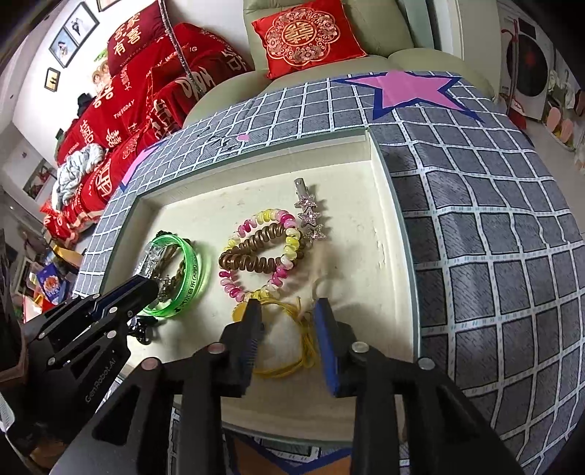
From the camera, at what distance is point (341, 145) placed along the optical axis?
174 millimetres

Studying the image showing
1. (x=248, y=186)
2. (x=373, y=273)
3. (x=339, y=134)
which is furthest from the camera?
(x=248, y=186)

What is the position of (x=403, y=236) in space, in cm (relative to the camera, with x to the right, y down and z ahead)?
(6.3, -0.7, 11.0)

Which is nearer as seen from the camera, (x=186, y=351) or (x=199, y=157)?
(x=186, y=351)

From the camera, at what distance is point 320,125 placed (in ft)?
0.771

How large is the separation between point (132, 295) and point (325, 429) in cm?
15.7

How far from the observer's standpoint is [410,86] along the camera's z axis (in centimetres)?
23.2

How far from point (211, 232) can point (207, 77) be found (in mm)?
1099

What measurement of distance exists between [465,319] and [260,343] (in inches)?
5.25

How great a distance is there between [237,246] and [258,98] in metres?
0.334

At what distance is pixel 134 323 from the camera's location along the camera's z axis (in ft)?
0.542

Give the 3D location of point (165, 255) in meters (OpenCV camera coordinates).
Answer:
(-0.120, 0.006, 0.202)

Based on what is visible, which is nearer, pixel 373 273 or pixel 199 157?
pixel 373 273

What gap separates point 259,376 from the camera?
127mm

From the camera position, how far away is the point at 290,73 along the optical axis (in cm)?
67.5

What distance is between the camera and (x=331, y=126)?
228 mm

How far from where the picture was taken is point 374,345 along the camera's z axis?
11.6 centimetres

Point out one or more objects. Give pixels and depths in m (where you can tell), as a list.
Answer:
- silver star hair clip [311,216]: 0.163 m
- pale cream clip [318,285]: 0.145 m
- brown spiral hair tie [256,252]
- yellow cord bracelet [293,351]
- pink-and-yellow beaded bracelet [269,216]
